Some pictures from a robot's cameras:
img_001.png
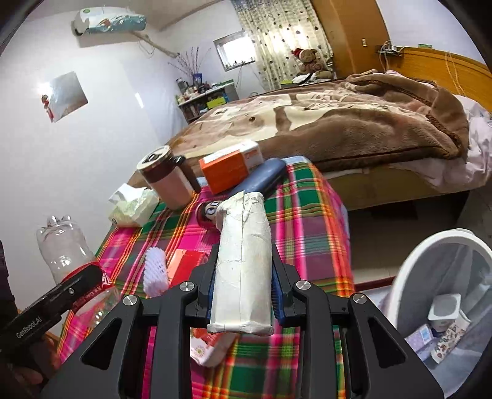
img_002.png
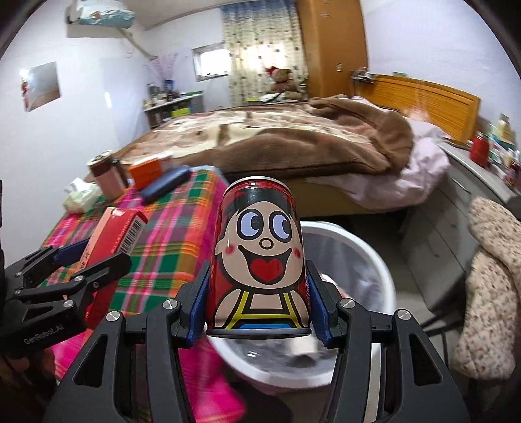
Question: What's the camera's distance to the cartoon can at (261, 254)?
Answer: It's 9.0 centimetres away.

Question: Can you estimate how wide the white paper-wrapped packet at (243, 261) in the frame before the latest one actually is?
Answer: I'd say 2.8 centimetres.

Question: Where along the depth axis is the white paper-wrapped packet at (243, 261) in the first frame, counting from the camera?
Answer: Roughly 8.6 centimetres.

